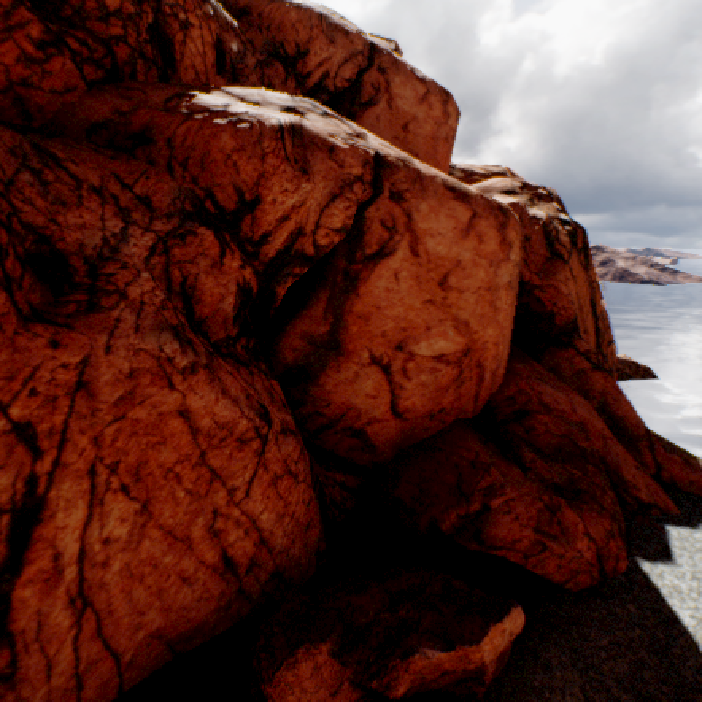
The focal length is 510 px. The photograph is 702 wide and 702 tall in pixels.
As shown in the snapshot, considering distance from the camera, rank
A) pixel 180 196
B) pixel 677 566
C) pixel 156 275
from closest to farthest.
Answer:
pixel 156 275 → pixel 180 196 → pixel 677 566

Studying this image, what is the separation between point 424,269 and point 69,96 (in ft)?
42.1

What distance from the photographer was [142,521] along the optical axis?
1044 centimetres

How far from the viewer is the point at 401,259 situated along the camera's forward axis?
18.2 m

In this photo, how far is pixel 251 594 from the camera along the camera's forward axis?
12.6 m

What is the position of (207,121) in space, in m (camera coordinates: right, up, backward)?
(-4.13, 6.57, -13.60)

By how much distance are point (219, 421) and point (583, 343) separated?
22536mm

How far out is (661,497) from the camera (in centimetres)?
2181

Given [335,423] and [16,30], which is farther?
[335,423]

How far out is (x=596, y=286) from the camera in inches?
1308

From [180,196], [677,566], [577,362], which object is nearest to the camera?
[180,196]

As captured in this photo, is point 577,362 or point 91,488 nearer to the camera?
point 91,488

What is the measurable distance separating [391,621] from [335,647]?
1319 mm

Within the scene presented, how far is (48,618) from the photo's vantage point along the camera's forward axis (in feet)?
29.8

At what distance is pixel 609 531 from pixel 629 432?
10013 mm

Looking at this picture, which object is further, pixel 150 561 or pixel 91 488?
pixel 150 561

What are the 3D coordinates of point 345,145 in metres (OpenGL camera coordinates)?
(-0.24, 6.74, -16.09)

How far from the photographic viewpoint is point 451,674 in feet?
35.5

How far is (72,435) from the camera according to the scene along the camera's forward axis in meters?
9.27

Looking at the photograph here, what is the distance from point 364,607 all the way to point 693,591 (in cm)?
1144

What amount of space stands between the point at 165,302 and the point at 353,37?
75.3 feet

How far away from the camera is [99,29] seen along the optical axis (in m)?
14.0

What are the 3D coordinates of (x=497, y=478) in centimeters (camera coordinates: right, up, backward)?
(448, -392, -1708)
